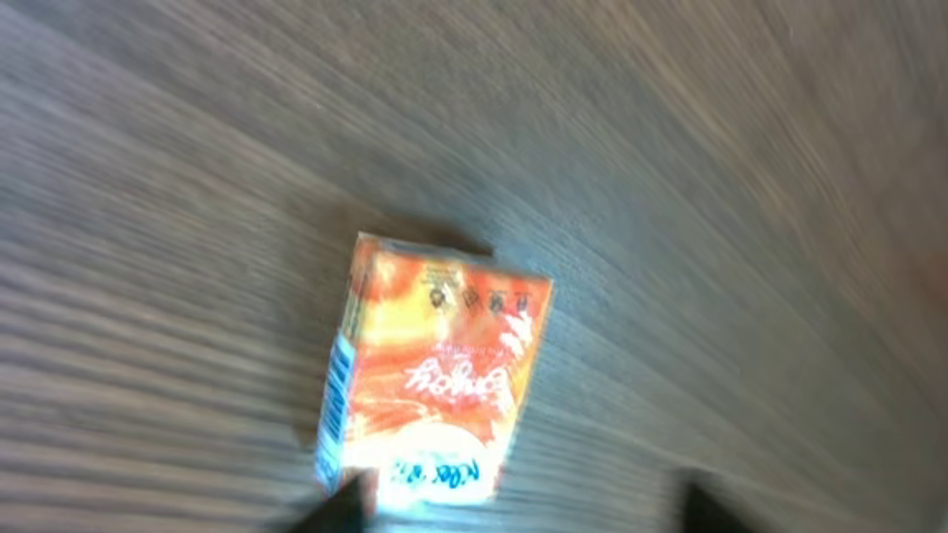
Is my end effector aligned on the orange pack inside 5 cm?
Yes
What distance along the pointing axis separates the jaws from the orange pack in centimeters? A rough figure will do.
Roughly 5 cm
